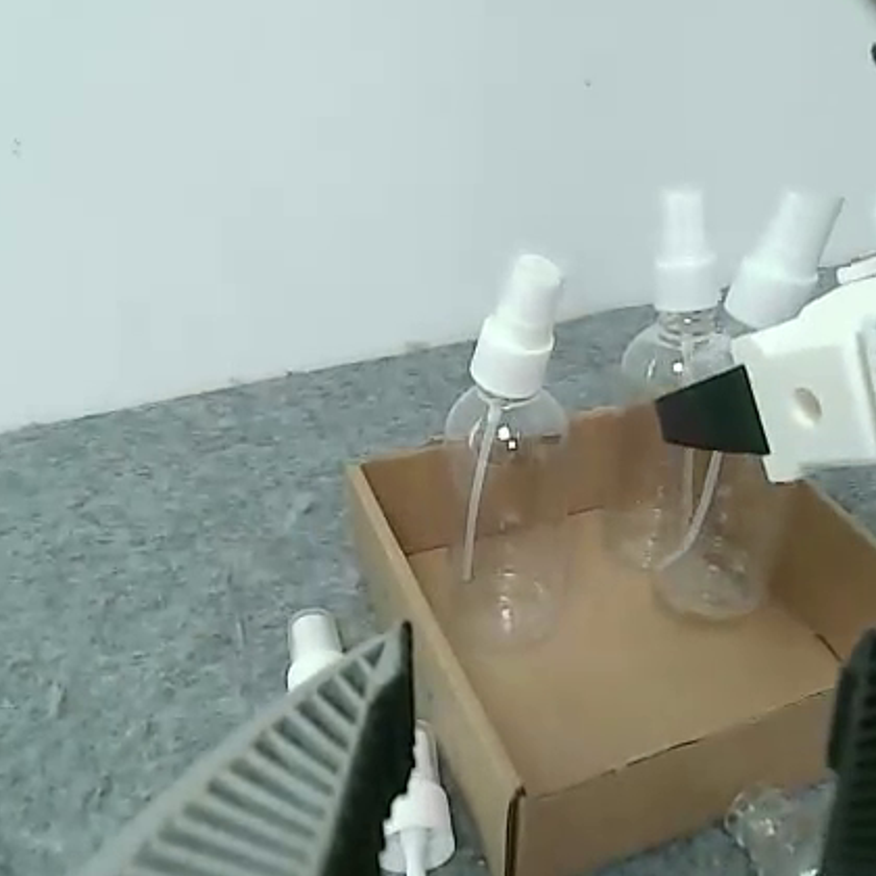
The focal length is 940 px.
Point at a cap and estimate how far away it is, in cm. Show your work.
Position in the image: (514, 347)
Edge pixels: (502, 394), (536, 257)
Apparent span = √((536 - 502)² + (394 - 257)²) = 141 px
Actual span ≈ 4.9 cm
Depth = focal length · actual span / apparent span = 940 · 4.9 / 141 = 32.7 cm
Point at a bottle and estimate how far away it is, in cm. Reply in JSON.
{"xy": [505, 432], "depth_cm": 34.3}
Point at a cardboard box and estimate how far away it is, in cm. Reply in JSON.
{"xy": [597, 743], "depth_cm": 37.2}
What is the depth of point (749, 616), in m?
0.42
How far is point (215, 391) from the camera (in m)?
0.56
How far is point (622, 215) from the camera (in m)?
0.64
